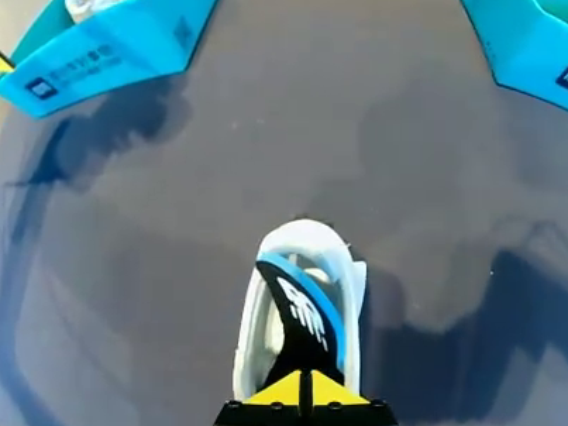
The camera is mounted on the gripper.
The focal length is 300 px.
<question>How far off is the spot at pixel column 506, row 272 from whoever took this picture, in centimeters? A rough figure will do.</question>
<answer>Maybe 23cm.</answer>
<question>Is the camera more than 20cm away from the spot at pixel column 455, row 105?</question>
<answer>yes</answer>
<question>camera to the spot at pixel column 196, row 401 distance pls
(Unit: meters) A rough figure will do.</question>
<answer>0.25m or so.</answer>
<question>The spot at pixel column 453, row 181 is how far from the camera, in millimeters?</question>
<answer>I'd say 267mm.</answer>
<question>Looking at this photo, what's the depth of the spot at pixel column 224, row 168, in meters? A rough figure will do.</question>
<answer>Around 0.31m.</answer>
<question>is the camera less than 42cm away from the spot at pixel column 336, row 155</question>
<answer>yes</answer>
